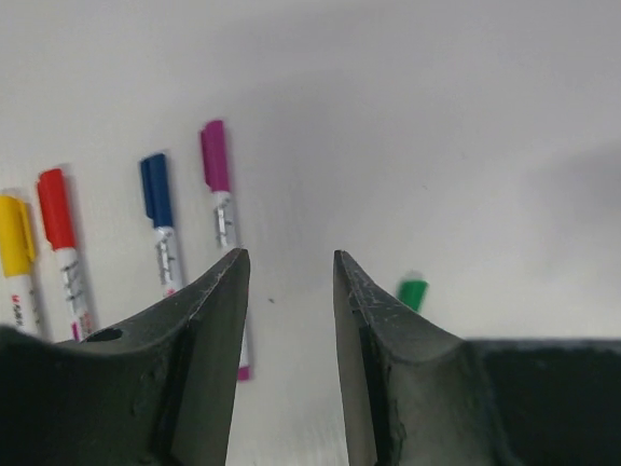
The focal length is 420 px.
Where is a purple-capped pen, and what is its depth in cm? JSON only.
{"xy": [212, 137], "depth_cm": 23.6}
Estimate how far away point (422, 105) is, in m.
0.278
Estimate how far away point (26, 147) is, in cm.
22.3
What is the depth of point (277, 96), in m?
0.258
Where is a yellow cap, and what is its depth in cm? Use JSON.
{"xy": [9, 211], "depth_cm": 20.7}
